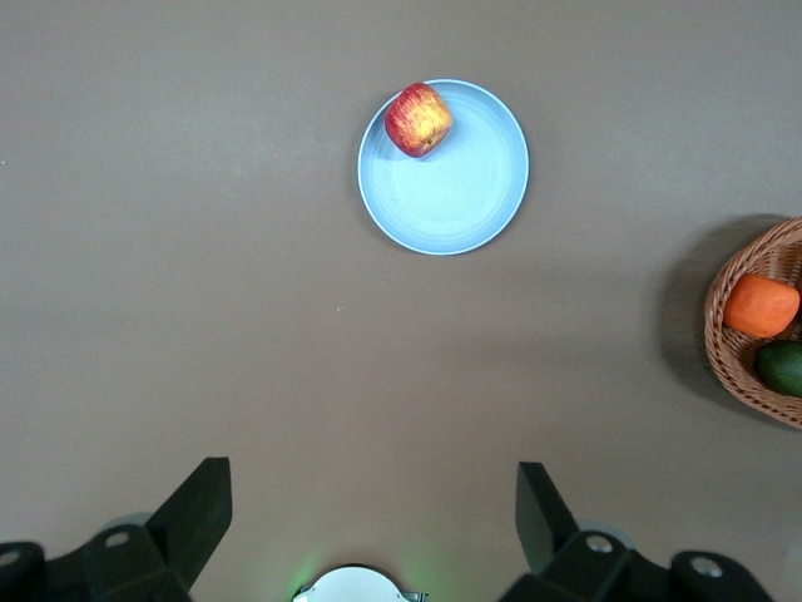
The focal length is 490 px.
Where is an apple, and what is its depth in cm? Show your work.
Location: (419, 119)
Edges: (394, 143), (440, 97)
Size in the image = √((440 − 394)² + (143 − 97)²) = 65 px
Real size ≈ 6.8 cm
Distance from the camera = focal length × real size ÷ size in the image = 490 × 6.8 ÷ 65 = 51.3 cm
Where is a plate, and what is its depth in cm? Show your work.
Location: (464, 188)
Edges: (364, 205), (521, 132)
Size in the image = √((521 − 364)² + (205 − 132)²) = 173 px
Real size ≈ 20.1 cm
Distance from the camera = focal length × real size ÷ size in the image = 490 × 20.1 ÷ 173 = 56.9 cm
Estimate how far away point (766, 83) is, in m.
0.56
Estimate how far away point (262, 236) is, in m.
0.61
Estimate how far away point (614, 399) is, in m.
0.65
